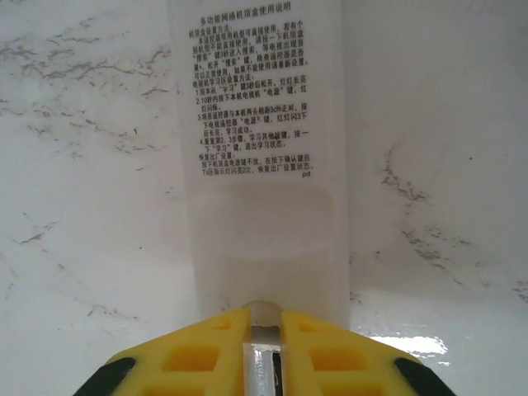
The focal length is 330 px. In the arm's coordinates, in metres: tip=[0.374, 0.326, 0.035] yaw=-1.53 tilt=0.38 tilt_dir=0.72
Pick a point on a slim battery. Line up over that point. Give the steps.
Slim battery: pixel (266, 334)
Where the gripper would land: (267, 322)
Gap right in the image ≈ -0.001 m
Gap up in the image ≈ -0.004 m
Image right, in the arm's axes = (cos(yaw), sin(yaw)) = (cos(-1.53), sin(-1.53)) = (0.041, -0.999)
Image up, in the arm's axes = (-sin(yaw), cos(yaw)) = (0.999, 0.041)
Move = gap right · image right + gap up · image up = -0.001 · (0.041, -0.999) + (-0.004) · (0.999, 0.041) = (-0.004, 0.001) m
New position = tip + move = (0.374, 0.326) + (-0.004, 0.001) = (0.370, 0.327) m
Distance to move = √((-0.004)² + 0.001²) = 0.004 m
Lined up before moving (within 0.02 m)? 0.004 < 0.02, so yes
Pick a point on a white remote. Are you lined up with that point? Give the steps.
White remote: pixel (256, 214)
Where the gripper would land: (267, 322)
Gap right in the image ≈ -0.004 m
Gap up in the image ≈ 0.032 m
Image right, in the arm's axes = (cos(yaw), sin(yaw)) = (cos(-1.53), sin(-1.53)) = (0.041, -0.999)
Image up, in the arm's axes = (-sin(yaw), cos(yaw)) = (0.999, 0.041)
Move = gap right · image right + gap up · image up = -0.004 · (0.041, -0.999) + 0.032 · (0.999, 0.041) = (0.032, 0.005) m
New position = tip + move = (0.374, 0.326) + (0.032, 0.005) = (0.406, 0.331) m
Distance to move = √(0.032² + 0.005²) = 0.032 m
Lined up (within 0.02 m)? 0.032 ≥ 0.02, so no
